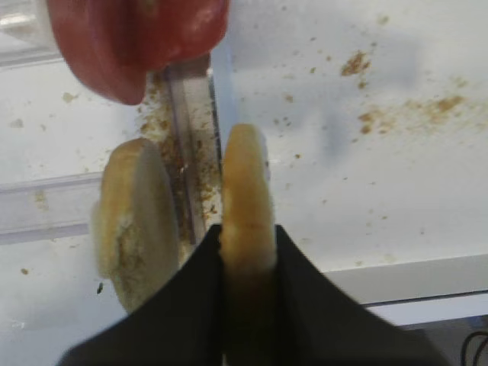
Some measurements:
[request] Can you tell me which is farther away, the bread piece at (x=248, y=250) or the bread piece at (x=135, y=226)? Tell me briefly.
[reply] The bread piece at (x=135, y=226) is the farther one.
